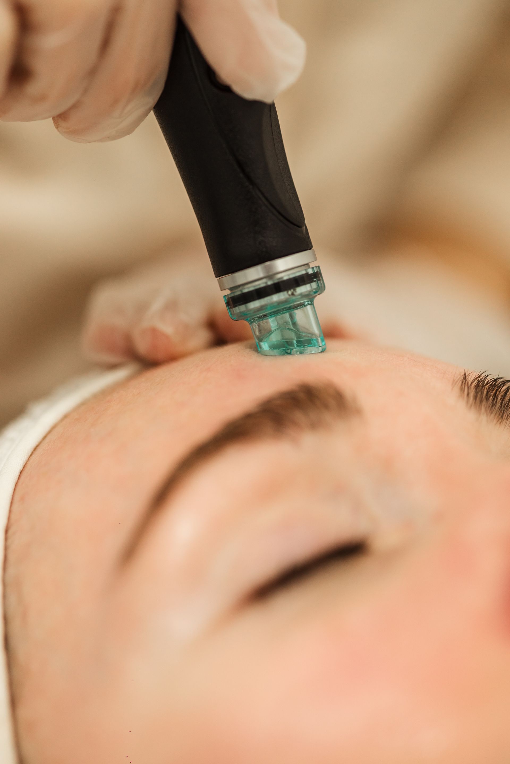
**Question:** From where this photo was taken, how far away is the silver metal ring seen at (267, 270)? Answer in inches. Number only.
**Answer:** 8.7

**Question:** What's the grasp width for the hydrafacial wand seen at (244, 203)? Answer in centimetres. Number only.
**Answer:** 2.5

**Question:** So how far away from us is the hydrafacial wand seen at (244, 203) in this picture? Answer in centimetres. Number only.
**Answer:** 22.0

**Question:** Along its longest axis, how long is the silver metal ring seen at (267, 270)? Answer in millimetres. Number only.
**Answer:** 25

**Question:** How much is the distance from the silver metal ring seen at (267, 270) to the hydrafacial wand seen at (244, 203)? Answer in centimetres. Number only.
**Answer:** 1.7

